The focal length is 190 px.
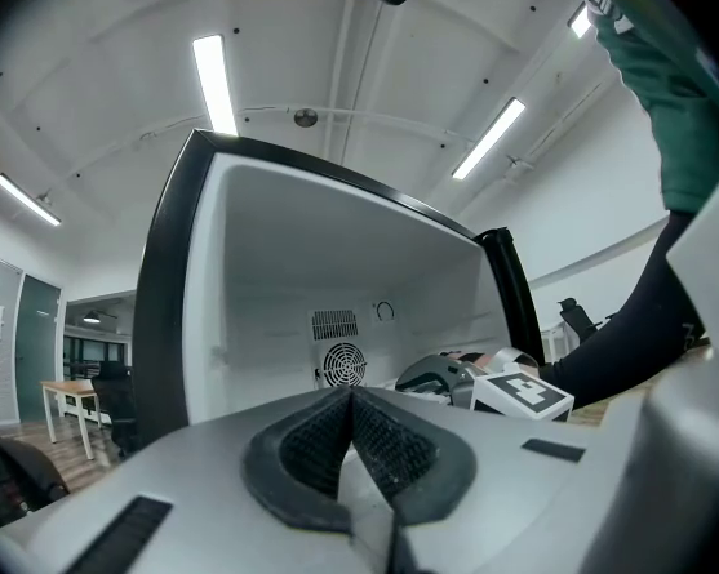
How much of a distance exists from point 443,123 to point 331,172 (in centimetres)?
294.8

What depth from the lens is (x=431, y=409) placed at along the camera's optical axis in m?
0.075

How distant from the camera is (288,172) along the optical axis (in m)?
0.113

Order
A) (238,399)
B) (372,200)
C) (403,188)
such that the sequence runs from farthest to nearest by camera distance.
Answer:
(403,188) → (238,399) → (372,200)

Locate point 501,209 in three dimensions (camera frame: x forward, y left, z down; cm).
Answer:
(299.3, -255.9, -140.0)

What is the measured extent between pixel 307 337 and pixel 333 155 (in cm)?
262.2

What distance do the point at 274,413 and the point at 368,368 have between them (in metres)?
0.282

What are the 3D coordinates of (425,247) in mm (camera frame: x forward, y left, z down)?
(250, -87, -53)

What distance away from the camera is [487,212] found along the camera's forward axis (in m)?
3.275

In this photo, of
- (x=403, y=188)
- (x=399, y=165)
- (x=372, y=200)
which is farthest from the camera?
(x=403, y=188)

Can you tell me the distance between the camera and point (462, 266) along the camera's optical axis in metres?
0.319

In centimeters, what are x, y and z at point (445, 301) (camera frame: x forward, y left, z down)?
(34.9, -16.2, 2.6)

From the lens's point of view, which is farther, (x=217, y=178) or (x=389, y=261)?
(x=389, y=261)

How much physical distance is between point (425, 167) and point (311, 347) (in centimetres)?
329.9

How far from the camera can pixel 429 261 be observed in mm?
295

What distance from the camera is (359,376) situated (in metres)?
0.314

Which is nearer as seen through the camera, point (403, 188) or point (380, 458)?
point (380, 458)

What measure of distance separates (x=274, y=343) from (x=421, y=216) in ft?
0.821

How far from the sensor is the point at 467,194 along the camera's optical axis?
313.9cm

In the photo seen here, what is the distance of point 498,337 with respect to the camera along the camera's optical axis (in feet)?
0.888

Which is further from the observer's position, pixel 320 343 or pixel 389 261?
pixel 320 343

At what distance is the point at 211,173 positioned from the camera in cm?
8.1

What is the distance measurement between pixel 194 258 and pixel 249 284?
19.6 cm
